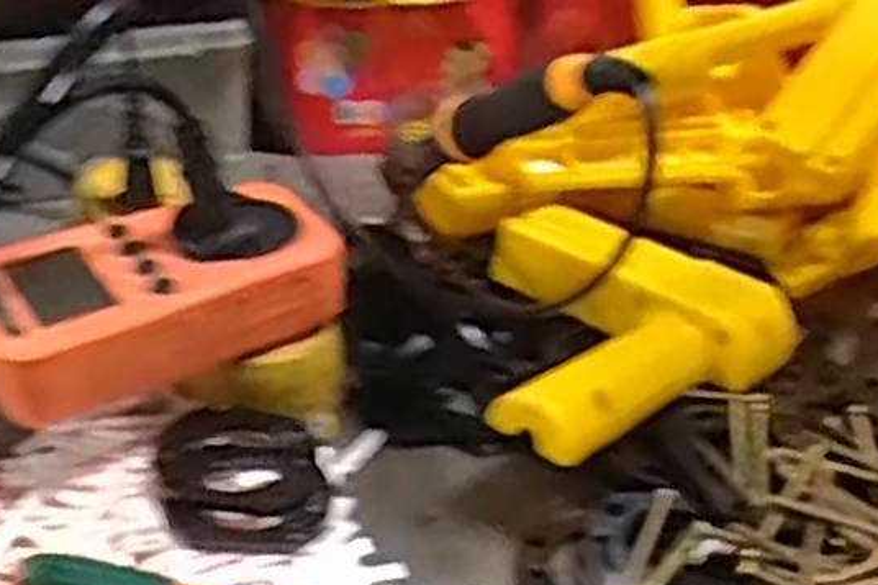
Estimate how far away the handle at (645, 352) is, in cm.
46.8
